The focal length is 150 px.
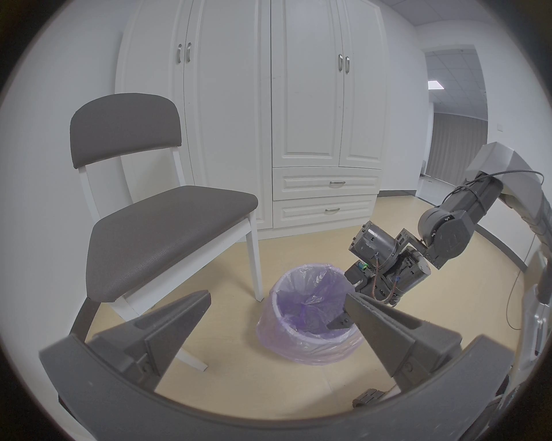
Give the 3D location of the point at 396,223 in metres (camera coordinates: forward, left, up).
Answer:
(1.111, -1.086, -0.016)

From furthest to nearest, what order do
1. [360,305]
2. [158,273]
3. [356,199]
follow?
[356,199], [158,273], [360,305]

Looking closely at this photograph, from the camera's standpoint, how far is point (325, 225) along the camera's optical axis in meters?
1.00

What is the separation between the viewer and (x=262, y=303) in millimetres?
555

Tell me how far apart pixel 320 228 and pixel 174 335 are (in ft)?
3.35

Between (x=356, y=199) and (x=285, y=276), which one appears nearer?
(x=285, y=276)

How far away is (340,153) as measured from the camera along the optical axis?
0.77 meters

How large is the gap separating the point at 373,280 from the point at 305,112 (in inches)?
30.30

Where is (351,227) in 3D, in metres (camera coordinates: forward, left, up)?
(1.056, -0.580, -0.049)

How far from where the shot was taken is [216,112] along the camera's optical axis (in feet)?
1.81

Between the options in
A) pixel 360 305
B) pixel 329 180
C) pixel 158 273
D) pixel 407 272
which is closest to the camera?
pixel 360 305

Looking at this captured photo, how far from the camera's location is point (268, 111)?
599mm

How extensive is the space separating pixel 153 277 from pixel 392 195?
2474mm

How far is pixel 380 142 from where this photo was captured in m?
0.78

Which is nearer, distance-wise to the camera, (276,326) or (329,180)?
(276,326)

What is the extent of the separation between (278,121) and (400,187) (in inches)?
82.30

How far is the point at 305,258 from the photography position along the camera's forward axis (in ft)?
2.59

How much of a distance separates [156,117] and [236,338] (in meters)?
0.80

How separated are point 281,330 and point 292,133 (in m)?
0.78

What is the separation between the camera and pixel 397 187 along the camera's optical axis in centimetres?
170.4

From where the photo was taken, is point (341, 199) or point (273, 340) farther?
point (341, 199)

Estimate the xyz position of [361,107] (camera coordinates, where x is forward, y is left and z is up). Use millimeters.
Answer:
(653, -499, 663)

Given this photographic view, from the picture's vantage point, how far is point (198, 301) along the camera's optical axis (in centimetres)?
7.6
